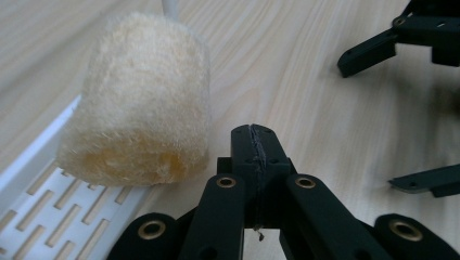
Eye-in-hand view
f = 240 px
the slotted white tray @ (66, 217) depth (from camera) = 13cm.
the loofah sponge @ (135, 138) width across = 5cm.
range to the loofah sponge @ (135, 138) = 9cm.
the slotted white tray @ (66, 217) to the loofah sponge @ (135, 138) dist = 8cm.
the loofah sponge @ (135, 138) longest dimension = 8cm.
